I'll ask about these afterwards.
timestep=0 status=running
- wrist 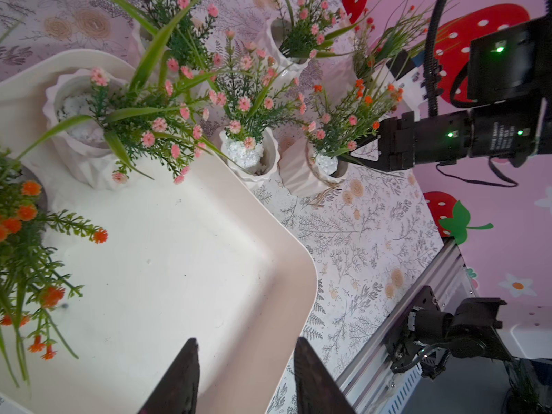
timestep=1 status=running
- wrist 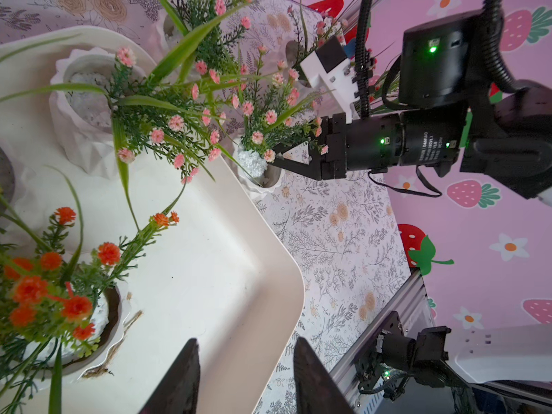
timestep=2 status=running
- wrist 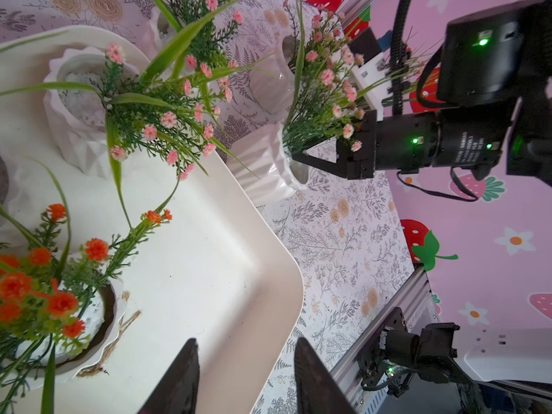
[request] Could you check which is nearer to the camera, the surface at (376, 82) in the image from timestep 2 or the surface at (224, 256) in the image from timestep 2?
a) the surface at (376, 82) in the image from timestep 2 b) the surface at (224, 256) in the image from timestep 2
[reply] a
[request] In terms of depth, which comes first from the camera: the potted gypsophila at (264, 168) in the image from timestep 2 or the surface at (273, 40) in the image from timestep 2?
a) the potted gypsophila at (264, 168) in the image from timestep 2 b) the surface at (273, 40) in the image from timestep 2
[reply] a
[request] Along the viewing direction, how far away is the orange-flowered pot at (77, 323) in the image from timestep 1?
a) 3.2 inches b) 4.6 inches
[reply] a
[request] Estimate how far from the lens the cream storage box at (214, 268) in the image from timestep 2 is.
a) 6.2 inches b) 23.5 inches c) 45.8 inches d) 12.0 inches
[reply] d
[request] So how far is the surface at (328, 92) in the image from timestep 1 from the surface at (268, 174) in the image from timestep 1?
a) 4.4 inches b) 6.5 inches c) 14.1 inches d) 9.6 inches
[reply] a
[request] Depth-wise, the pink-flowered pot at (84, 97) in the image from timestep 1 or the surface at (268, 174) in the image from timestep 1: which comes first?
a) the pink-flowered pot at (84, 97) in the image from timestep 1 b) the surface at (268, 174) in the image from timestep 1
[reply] a
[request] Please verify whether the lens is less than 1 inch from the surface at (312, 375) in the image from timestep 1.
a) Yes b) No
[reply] b
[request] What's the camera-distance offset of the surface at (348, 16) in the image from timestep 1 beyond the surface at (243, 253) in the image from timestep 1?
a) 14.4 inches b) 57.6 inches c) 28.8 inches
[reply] a
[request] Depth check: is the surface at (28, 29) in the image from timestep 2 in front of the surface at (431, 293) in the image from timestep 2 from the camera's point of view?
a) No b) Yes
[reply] b
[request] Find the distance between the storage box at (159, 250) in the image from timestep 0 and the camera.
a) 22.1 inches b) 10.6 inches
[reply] b
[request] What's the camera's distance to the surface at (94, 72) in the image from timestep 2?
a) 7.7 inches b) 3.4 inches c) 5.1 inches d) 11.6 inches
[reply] a
